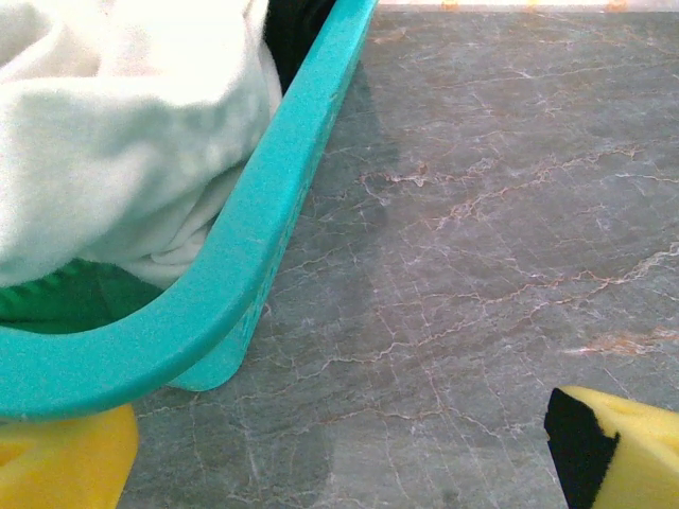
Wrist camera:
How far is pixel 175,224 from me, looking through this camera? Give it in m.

0.146 metres

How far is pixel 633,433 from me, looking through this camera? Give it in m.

0.068 metres

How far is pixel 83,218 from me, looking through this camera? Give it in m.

0.108 metres

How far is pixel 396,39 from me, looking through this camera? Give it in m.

0.335 metres

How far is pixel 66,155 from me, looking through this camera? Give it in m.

0.105 metres

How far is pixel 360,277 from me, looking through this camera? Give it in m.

0.198 metres

